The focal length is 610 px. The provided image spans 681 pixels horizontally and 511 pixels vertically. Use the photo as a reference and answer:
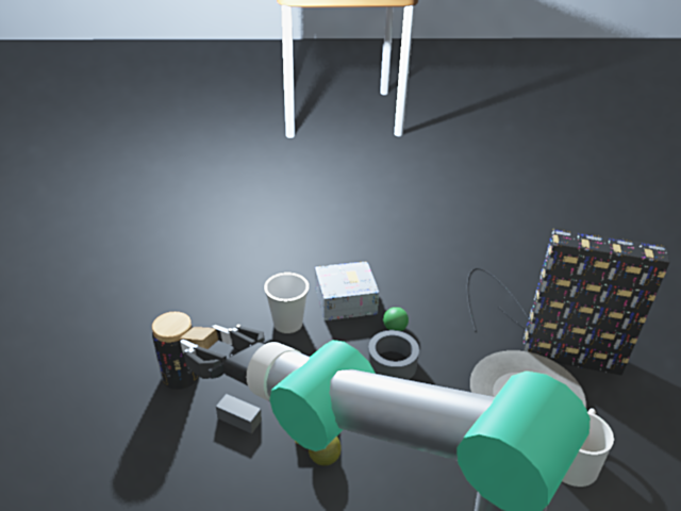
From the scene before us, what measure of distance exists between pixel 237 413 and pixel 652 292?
790 millimetres

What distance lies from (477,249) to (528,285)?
176 millimetres

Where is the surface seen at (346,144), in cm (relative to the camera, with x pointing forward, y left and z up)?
(208.2, -2.0, 37.7)

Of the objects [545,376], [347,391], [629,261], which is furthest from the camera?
[629,261]

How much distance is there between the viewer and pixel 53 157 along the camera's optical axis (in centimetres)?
196.4

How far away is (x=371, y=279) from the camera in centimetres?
138.7

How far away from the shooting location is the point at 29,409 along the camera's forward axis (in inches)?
45.44

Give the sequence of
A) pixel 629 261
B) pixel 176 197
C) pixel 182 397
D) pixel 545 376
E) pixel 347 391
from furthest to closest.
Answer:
pixel 176 197
pixel 182 397
pixel 629 261
pixel 347 391
pixel 545 376

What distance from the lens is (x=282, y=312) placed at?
1.288 m

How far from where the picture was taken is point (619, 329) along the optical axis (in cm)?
119.1

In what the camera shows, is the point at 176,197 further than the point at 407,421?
Yes

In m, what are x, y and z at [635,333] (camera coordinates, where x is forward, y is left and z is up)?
(1.188, -0.571, -0.151)

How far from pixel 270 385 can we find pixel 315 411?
103 millimetres

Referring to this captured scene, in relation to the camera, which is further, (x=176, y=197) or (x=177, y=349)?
(x=176, y=197)

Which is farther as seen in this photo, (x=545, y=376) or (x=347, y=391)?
(x=347, y=391)

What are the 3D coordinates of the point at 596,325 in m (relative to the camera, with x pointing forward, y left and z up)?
(1.200, -0.500, -0.136)

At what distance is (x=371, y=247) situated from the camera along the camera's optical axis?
1600mm

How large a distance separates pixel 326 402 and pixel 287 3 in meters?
1.490

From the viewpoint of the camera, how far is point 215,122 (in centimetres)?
219.7

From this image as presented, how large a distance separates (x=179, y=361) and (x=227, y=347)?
15.8 centimetres

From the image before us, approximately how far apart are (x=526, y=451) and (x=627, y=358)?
2.662ft

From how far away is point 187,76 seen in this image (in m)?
2.564

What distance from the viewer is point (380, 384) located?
0.676 m
